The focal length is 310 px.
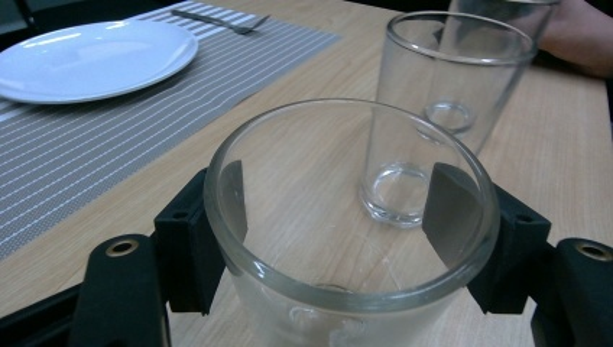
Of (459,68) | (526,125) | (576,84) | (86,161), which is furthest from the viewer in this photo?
(576,84)

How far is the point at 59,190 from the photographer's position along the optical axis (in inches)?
8.47

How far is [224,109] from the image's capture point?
29.0 cm

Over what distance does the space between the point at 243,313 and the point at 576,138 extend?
30.2cm

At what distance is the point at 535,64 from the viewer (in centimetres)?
36.9

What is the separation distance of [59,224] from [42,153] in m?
0.09

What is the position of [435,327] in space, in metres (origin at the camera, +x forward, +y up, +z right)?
(0.153, -0.075, 0.063)

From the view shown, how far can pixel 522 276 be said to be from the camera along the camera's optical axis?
7.3 centimetres

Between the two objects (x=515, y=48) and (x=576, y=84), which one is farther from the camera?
(x=576, y=84)

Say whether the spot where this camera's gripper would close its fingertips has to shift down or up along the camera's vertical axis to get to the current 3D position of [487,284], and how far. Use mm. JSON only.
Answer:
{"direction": "down", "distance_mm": 20}

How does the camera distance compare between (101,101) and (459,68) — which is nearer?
(459,68)

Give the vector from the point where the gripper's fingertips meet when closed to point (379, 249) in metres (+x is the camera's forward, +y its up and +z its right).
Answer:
(0.023, -0.025, 0.022)

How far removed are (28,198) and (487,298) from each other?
26.7 centimetres

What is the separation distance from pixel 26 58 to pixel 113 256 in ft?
1.31

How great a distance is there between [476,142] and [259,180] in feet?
0.36

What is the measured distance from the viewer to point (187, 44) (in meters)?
0.36

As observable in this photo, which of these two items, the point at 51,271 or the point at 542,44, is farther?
the point at 542,44

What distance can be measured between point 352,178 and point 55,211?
0.20 metres

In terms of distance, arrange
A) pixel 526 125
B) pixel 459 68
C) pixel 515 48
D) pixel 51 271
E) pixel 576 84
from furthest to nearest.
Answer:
pixel 576 84
pixel 526 125
pixel 51 271
pixel 515 48
pixel 459 68

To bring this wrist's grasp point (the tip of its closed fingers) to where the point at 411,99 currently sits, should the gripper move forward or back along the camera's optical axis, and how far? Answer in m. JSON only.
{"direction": "forward", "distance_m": 0.028}

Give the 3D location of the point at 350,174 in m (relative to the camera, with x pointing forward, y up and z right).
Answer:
(0.123, 0.000, 0.017)

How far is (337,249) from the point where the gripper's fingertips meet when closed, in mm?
46

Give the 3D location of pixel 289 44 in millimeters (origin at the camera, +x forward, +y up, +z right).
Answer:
(403, 167, -22)

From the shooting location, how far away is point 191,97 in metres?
0.30

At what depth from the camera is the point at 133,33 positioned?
39.0cm

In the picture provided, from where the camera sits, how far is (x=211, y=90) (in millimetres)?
316

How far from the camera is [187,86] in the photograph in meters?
0.32
